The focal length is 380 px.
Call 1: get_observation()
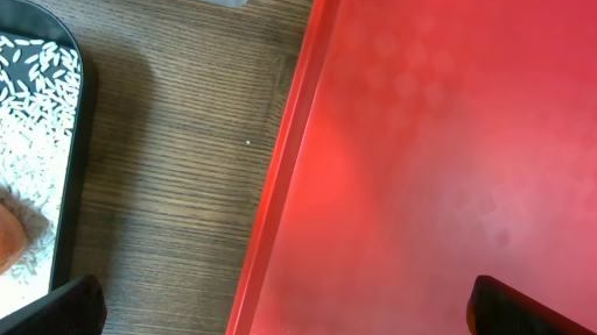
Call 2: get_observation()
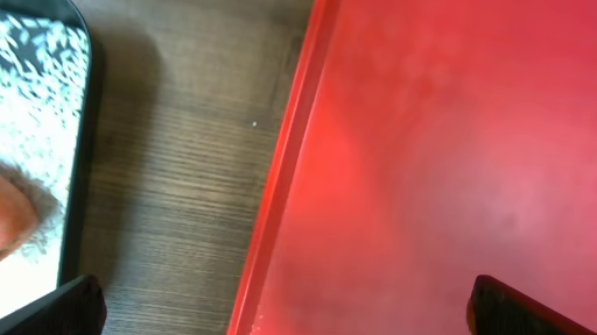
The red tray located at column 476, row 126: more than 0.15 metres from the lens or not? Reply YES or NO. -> YES
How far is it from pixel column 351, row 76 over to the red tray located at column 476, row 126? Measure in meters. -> about 0.079 metres
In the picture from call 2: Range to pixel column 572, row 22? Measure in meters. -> about 0.214 metres
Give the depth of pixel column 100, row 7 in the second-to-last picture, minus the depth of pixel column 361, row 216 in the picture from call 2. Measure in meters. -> -0.039 metres
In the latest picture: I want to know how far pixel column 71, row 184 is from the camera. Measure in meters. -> about 0.172 metres
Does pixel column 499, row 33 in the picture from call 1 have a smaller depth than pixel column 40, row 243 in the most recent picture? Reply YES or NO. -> NO
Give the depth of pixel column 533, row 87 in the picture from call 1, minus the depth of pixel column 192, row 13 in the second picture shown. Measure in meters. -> 0.037 metres
